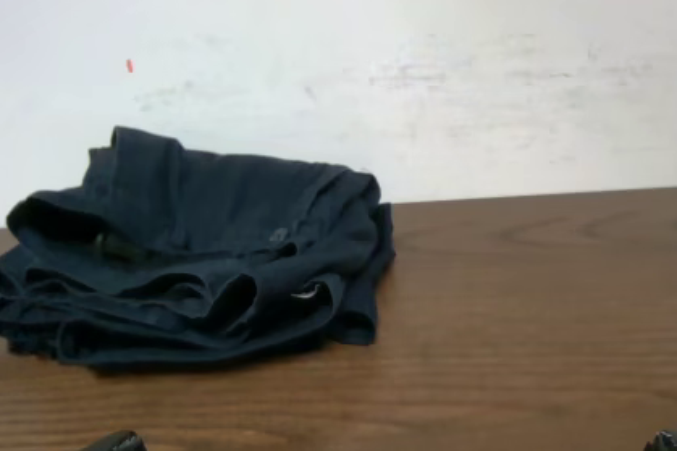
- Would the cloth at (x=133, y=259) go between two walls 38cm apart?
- yes
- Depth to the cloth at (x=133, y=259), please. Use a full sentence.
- The z-distance from the camera to the cloth at (x=133, y=259) is 39.6cm.
